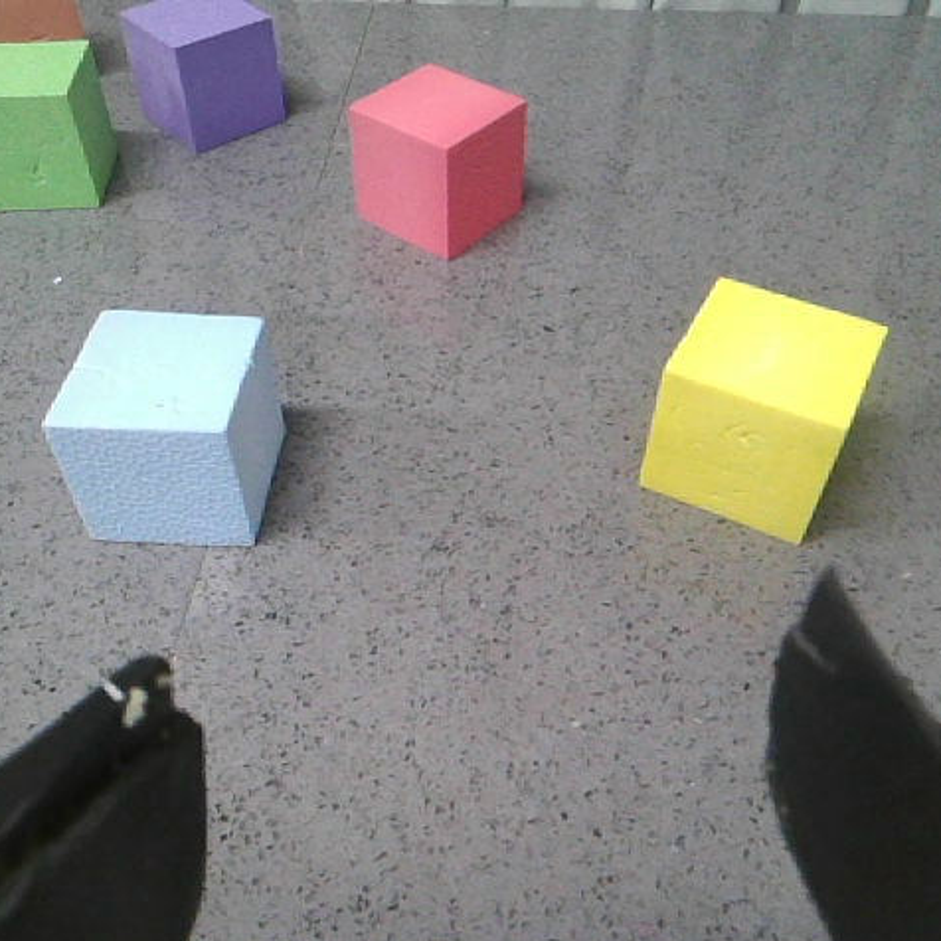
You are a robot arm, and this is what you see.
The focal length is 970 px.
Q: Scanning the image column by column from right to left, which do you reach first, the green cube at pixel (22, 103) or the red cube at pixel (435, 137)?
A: the red cube
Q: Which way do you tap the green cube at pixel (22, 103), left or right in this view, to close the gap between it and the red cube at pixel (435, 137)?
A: right
